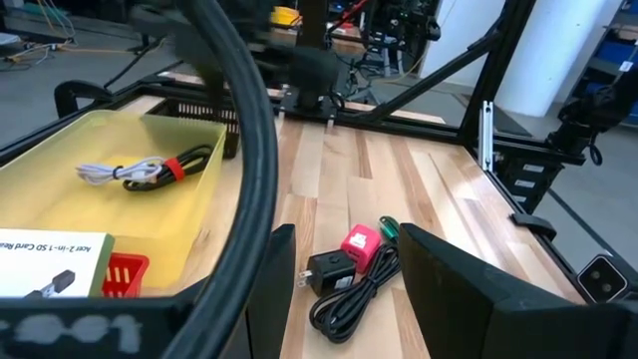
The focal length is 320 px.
the red basket at (126, 274) distance from lens ... 25.0cm
end effector tip to the plug at (330, 269) distance ... 20.9cm
left-right and up-down from the tool axis to the white packet at (50, 261) ... left 20.2cm / down 7.4cm
the red basket at (126, 274) above/below tool axis (wrist cam) ... down 9.7cm
the yellow bin at (199, 189) range from camera ... 34.2cm
sideways alignment to the yellow bin at (199, 189) ... left 14.0cm
the red basket at (126, 274) L/R of the fingertips ... left
